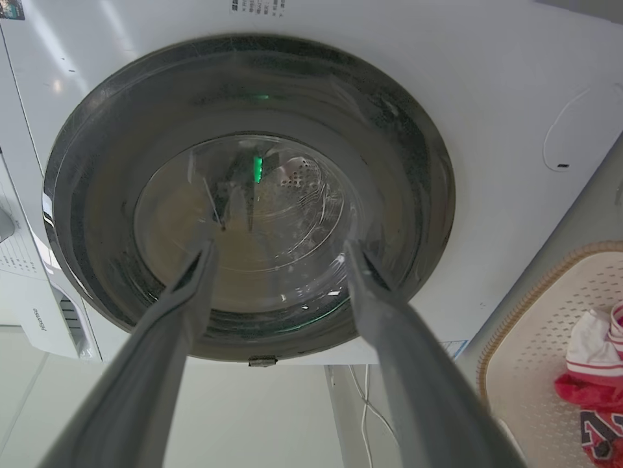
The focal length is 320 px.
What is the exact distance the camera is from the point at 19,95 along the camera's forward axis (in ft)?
0.928

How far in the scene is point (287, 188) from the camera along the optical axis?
436 mm

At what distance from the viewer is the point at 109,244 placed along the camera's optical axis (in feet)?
1.221

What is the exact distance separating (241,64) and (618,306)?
51.6cm

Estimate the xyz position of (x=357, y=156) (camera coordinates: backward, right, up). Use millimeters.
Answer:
(-360, 49, 85)

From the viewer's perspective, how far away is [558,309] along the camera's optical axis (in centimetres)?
43.1

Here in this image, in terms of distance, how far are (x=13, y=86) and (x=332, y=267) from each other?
453 mm

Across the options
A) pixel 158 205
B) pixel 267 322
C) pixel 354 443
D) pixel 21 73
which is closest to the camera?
pixel 21 73

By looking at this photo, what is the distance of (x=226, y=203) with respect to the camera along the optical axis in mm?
424

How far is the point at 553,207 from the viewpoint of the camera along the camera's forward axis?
1.621ft

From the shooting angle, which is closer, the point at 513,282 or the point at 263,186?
the point at 263,186

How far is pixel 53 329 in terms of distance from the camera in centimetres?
48.1

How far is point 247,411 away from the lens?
1162 mm

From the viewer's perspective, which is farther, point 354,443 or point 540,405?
point 354,443

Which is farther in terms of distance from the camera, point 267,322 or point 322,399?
point 322,399

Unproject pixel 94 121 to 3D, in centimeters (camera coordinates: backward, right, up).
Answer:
(-27.0, -19.9, 10.4)

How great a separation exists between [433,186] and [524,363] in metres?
0.309

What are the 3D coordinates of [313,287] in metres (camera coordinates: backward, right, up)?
(-0.532, 0.001, -0.088)

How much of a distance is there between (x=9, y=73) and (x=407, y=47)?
39.3 centimetres

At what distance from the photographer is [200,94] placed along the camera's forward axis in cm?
28.0

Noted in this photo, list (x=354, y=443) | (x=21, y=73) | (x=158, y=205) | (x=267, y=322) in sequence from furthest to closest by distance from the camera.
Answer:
(x=354, y=443)
(x=267, y=322)
(x=158, y=205)
(x=21, y=73)

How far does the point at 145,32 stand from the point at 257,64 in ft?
0.353

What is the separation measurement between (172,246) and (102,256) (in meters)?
0.088
